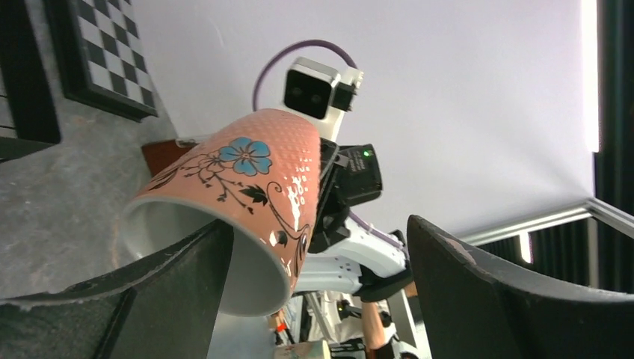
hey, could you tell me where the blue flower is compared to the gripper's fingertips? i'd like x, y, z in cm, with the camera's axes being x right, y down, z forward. (-3.3, -3.2, -0.3)
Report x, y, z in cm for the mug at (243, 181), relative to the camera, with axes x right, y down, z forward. (-3.2, 0.0, 13.1)
